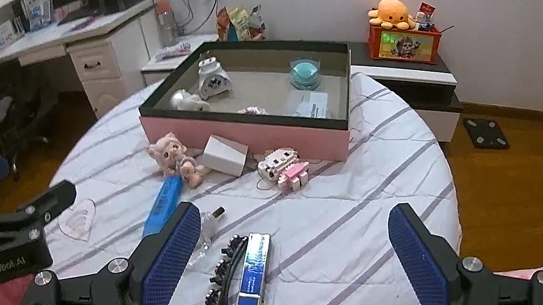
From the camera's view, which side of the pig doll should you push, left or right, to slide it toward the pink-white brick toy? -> left
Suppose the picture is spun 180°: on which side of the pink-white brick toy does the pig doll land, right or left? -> right
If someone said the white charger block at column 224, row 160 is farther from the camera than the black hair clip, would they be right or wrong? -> right
